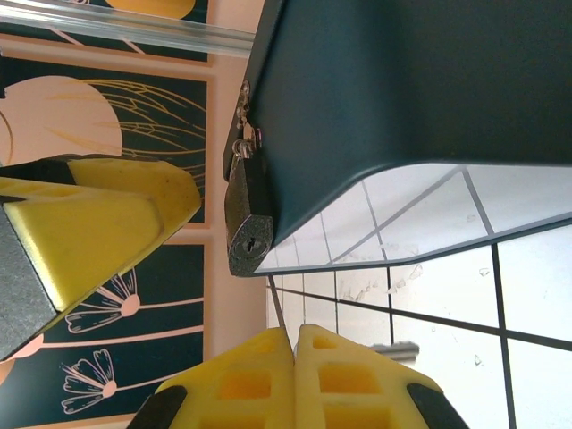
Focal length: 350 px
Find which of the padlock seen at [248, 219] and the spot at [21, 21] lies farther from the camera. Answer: The spot at [21, 21].
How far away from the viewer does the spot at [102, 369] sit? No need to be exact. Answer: 0.63 meters.
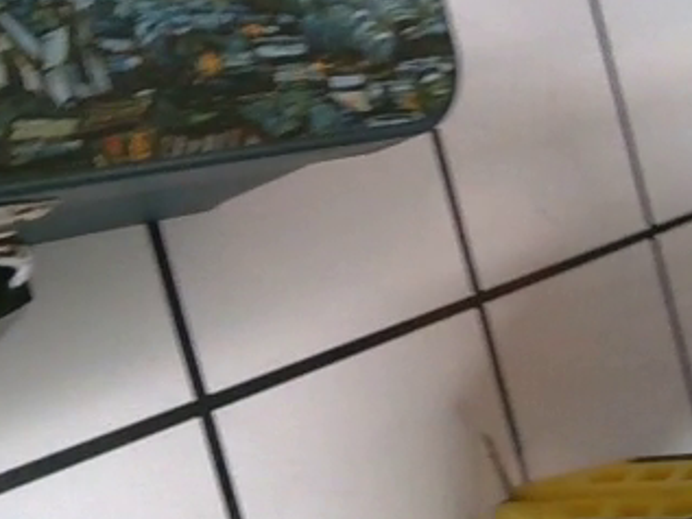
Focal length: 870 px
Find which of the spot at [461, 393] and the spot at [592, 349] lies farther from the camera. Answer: The spot at [592, 349].
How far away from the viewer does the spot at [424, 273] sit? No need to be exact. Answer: 0.25 meters.
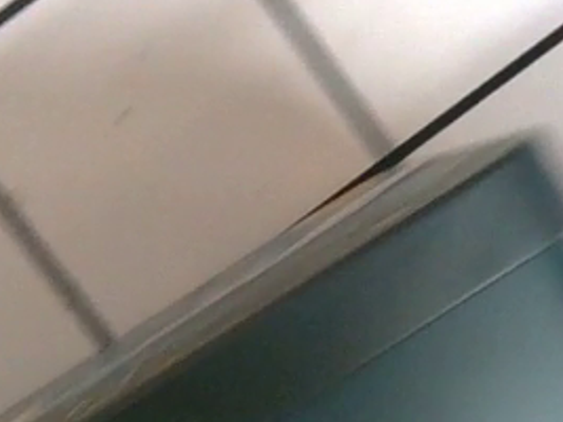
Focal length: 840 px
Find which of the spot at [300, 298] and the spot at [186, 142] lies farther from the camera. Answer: The spot at [186, 142].
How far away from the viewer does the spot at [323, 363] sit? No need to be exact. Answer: 0.12 meters.
